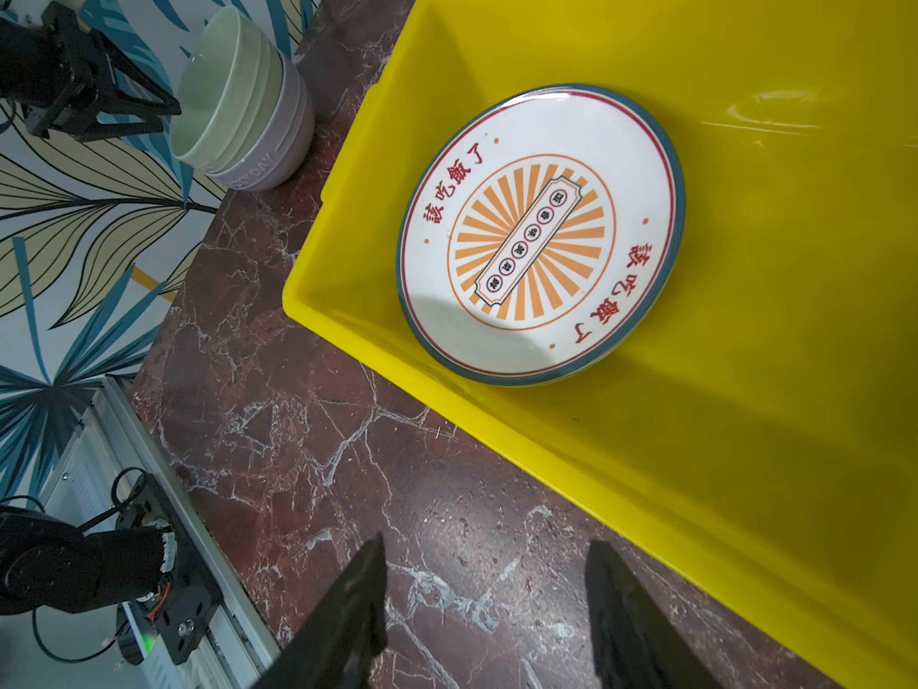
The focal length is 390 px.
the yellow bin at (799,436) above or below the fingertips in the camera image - above
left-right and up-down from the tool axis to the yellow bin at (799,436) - right by 17cm, then down by 5cm
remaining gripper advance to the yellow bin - 10cm
